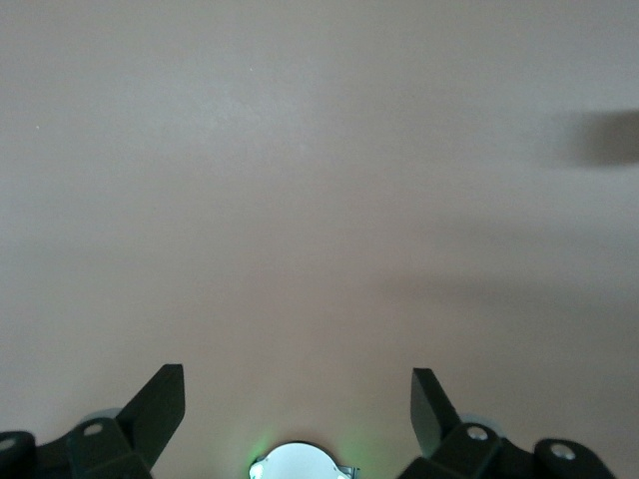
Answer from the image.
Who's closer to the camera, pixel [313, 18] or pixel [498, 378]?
pixel [313, 18]
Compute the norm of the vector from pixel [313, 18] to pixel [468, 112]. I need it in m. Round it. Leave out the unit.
0.27
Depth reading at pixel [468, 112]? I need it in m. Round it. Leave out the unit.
0.57
